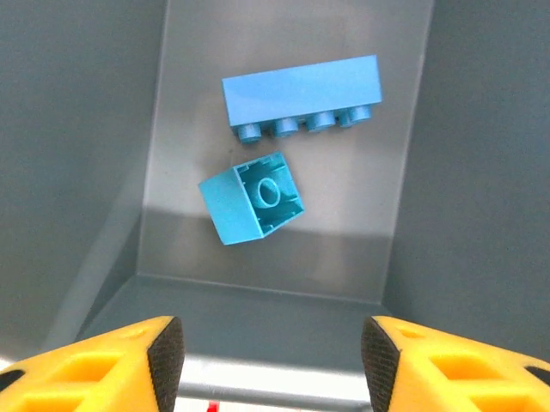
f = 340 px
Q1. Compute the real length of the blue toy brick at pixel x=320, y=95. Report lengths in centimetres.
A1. Roughly 6.2cm.

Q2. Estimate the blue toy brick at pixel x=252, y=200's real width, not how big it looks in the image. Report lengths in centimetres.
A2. Roughly 4.1cm.

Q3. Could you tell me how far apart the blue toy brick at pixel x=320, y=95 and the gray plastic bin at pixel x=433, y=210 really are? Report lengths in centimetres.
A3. Roughly 6.7cm.

